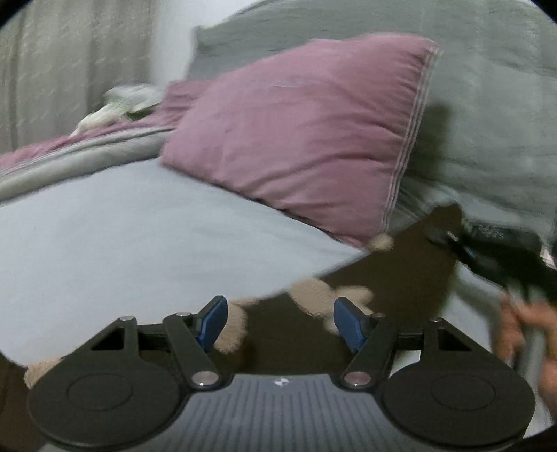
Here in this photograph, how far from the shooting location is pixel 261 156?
41.8cm

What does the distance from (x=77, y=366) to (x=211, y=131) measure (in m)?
0.533

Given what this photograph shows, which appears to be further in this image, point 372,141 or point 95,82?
point 95,82

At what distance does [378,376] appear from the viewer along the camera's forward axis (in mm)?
61

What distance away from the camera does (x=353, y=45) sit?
32.1cm

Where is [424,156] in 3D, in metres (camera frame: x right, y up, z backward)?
(0.290, 0.168, -0.438)

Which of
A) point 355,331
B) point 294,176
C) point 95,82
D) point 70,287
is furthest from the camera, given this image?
point 95,82

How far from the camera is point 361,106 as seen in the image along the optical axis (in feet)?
1.020

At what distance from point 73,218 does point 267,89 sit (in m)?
0.403

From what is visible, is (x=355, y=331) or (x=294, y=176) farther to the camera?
(x=294, y=176)

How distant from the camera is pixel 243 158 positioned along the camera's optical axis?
44.6 centimetres

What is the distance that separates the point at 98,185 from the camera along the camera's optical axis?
43.7 cm

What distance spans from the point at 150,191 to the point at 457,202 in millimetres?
566

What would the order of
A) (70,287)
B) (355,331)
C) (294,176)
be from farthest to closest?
(294,176) > (70,287) > (355,331)

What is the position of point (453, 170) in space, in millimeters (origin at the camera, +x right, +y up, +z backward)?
(335, 135, -404)

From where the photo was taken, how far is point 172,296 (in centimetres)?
22.1

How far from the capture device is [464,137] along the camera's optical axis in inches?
14.67

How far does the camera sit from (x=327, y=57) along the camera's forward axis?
1.132 ft

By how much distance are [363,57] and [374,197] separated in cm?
22.2

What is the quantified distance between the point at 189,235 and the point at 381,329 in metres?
0.272

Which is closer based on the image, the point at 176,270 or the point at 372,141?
the point at 176,270

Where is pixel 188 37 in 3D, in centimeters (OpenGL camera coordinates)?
(-67.3, 150.8, -138.5)

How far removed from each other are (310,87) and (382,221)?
236mm
